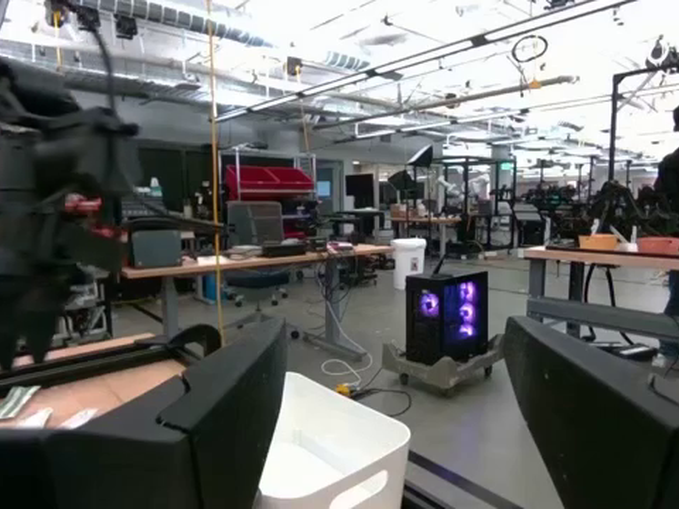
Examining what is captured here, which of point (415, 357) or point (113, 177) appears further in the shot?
point (415, 357)

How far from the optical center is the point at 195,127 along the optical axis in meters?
4.776

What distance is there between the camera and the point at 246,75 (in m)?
4.747

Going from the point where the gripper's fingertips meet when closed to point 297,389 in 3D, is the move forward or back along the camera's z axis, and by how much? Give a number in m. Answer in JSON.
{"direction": "forward", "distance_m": 0.363}

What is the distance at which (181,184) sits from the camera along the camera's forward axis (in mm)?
4187

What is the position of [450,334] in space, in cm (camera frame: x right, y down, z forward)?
(57.3, 41.2, 234.9)

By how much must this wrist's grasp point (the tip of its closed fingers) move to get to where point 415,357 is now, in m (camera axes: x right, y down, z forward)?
(0.389, 0.524, 2.311)

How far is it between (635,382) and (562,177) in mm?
5244

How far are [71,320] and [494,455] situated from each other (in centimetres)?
173.2

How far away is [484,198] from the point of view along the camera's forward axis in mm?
4797

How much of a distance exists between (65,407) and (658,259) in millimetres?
1638

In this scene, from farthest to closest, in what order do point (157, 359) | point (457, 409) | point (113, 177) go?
point (457, 409) → point (157, 359) → point (113, 177)

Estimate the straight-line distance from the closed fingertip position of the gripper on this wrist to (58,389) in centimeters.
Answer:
76.4

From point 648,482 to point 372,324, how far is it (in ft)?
11.551

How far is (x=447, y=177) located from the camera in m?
4.925

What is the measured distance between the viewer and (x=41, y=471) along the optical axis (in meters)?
0.036

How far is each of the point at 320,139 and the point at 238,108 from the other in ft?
3.034

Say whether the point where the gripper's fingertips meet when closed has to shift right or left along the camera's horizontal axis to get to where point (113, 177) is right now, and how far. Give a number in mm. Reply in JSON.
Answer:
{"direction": "left", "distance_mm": 209}

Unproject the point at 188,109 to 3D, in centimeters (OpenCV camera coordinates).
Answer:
(-155.5, -149.8, 475.7)

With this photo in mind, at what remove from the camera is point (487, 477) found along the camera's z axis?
5.446 ft

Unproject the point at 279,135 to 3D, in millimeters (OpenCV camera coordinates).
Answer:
(-653, -1302, 5011)

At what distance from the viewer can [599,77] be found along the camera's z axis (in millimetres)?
4659

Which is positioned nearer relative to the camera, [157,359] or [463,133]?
[157,359]

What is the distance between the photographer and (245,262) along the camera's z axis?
2224mm

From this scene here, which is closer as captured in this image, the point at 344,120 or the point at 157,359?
the point at 157,359

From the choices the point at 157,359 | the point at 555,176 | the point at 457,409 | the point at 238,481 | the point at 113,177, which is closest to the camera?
the point at 238,481

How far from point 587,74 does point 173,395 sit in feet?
18.254
